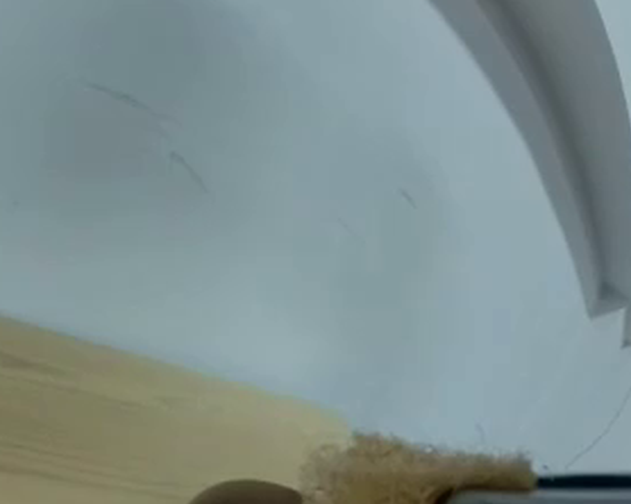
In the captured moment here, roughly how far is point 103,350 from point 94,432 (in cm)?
13.3

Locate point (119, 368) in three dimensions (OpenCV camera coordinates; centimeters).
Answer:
(-17.6, 10.3, 26.4)

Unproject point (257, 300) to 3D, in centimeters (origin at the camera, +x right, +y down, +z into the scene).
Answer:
(-6.6, 5.6, 40.1)

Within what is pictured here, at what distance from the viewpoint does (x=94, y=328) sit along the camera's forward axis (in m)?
0.29

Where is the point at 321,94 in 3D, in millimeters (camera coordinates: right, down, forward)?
(13, -176, 400)

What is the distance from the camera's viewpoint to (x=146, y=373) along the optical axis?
0.28m

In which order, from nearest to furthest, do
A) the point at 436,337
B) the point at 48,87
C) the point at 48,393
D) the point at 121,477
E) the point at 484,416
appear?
the point at 121,477
the point at 48,393
the point at 48,87
the point at 436,337
the point at 484,416

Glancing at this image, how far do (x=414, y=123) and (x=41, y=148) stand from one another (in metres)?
0.45

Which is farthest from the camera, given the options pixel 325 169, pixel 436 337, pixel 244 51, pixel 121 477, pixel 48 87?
pixel 436 337

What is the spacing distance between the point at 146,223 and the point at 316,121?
0.22 meters

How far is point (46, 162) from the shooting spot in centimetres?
24.2

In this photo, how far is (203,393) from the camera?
0.31 m

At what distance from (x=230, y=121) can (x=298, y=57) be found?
0.11m

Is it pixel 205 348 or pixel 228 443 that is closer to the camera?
pixel 228 443

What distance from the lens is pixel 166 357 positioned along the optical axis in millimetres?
340

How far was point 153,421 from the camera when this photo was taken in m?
0.22

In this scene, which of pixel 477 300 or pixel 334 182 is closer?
pixel 334 182

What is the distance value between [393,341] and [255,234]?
12.38 inches

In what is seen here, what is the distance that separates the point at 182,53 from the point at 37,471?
0.36m

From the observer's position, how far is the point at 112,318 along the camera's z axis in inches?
11.73

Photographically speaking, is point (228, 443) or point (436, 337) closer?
point (228, 443)

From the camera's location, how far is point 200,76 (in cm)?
31.6

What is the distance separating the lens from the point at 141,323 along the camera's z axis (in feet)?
1.04
